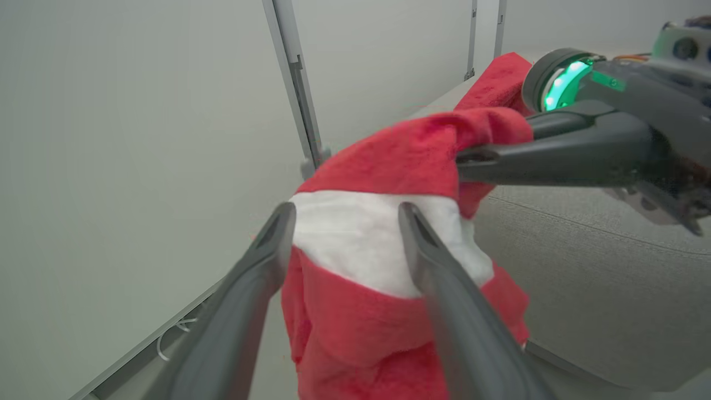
Query: How far is the point at 325,266 from the point at 368,161? Give it in cm.
Result: 4.5
Query: Estimate the real-world distance between the point at 555,201 and the point at 144,276. Give it in cm.
Result: 72.2
Query: Using depth, how far is the point at 583,216 from the point at 494,120? Give it in cm.
Result: 30.2
Query: Depth reading at the point at 368,161? Give it in cm.
Result: 11.0
Query: 20 cm: is the point at 555,201 farther than that from the camera? True or false?
Result: True.
Query: How far does the point at 144,276 lie from the point of view of this shot? Give it in cm.
Result: 53.1
